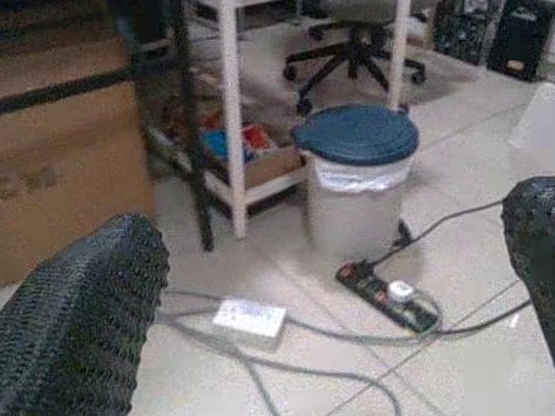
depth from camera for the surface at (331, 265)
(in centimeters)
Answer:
129.3 cm
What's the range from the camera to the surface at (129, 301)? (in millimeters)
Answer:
87 mm
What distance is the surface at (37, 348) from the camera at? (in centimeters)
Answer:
6.4 cm
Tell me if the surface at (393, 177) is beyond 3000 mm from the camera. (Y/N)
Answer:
N
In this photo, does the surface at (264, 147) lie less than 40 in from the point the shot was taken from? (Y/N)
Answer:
N
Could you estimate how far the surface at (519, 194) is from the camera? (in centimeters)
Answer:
9.7 cm
